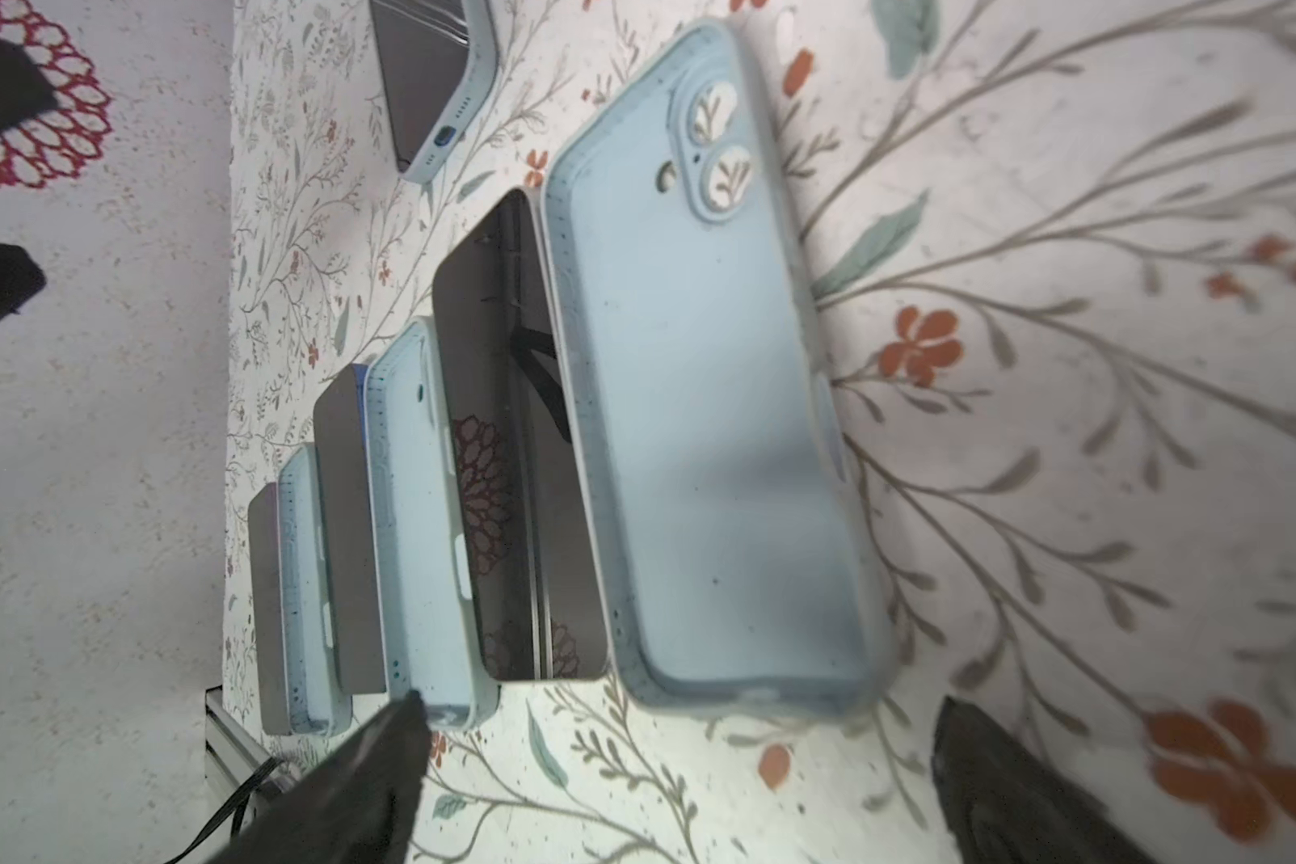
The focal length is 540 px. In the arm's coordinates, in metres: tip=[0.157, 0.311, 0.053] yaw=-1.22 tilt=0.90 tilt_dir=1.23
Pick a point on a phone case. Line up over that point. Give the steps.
Phone case: pixel (741, 582)
Spot straight below the gripper: (786, 677)
Gap right in the image ~ -0.012 m
Gap up in the image ~ 0.018 m
Image right, in the arm's axes = (cos(yaw), sin(yaw)) = (cos(-1.22), sin(-1.22)) = (0.344, -0.939)
Image up, in the arm's axes = (-sin(yaw), cos(yaw)) = (0.939, 0.344)
Move = gap right * image right + gap up * image up = -0.012 * (0.344, -0.939) + 0.018 * (0.939, 0.344) = (0.013, 0.017) m
Goal = tip + move = (0.157, 0.311) + (0.013, 0.017) = (0.170, 0.328) m
Distance to move = sqrt(0.013**2 + 0.017**2) = 0.021 m
Lined up before the move (within 0.02 m)? 0.021 >= 0.02, so no
